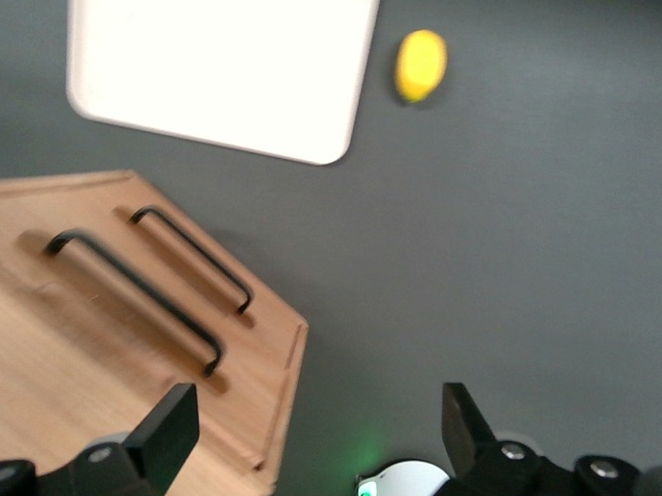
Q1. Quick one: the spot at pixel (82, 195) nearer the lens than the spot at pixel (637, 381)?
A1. yes

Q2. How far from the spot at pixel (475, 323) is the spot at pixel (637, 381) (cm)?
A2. ~29.2 cm

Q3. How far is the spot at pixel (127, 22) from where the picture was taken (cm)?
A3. ~54.4 cm

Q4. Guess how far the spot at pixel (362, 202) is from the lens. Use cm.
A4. ~59.6 cm

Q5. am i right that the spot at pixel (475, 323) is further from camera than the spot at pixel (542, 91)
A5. yes

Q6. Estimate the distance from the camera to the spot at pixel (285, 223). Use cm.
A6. ~60.8 cm

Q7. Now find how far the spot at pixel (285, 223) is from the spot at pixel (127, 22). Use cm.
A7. ~33.2 cm

